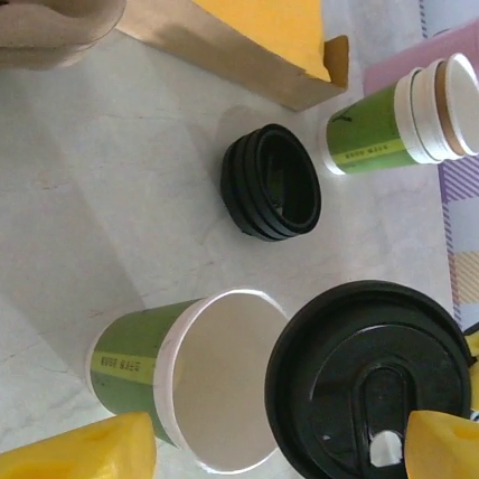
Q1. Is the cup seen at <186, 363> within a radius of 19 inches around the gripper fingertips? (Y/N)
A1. Y

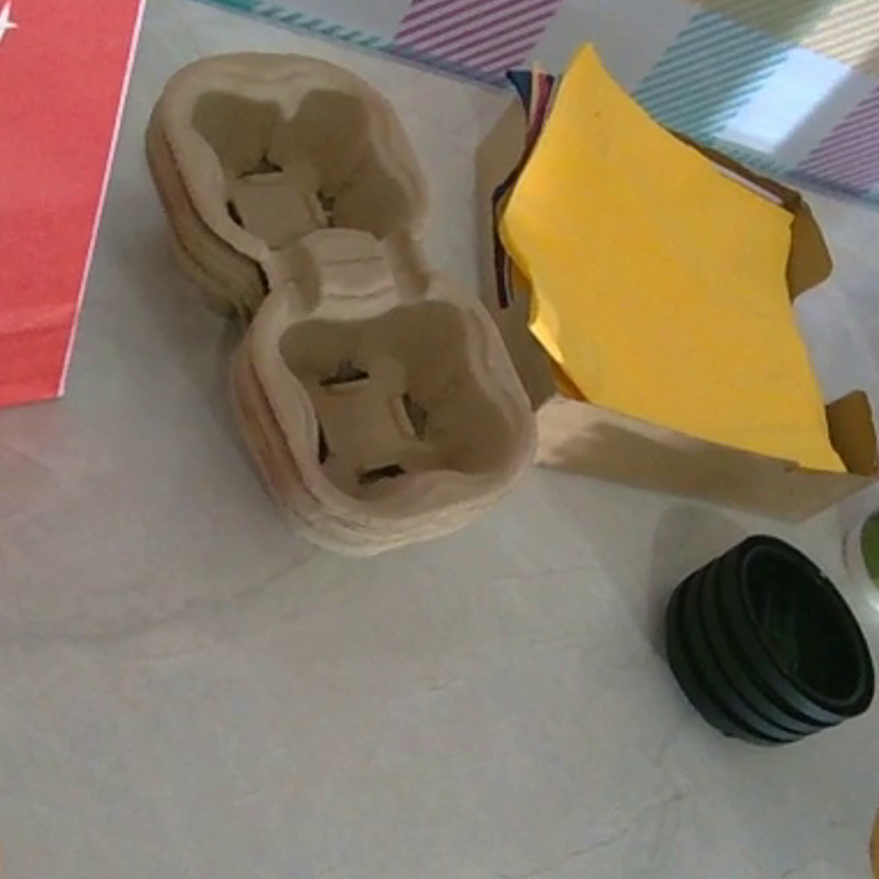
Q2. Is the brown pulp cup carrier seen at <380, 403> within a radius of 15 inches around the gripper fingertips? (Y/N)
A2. Y

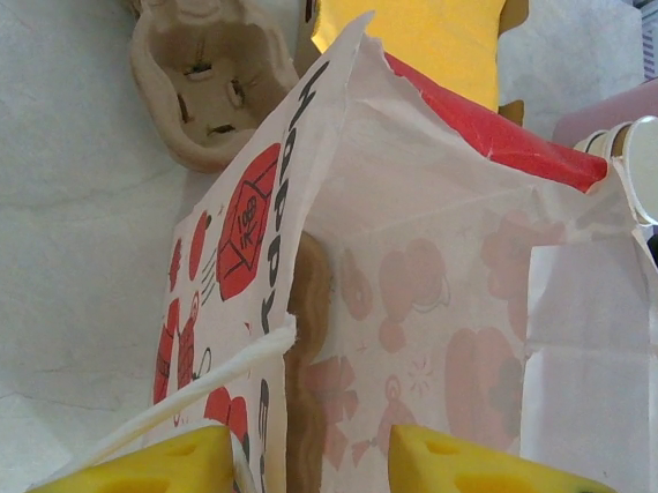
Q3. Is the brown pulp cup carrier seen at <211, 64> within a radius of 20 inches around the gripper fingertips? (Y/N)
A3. Y

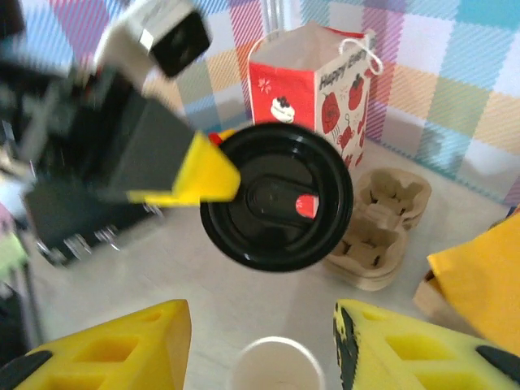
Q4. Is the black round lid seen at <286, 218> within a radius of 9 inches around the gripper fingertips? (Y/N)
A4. Y

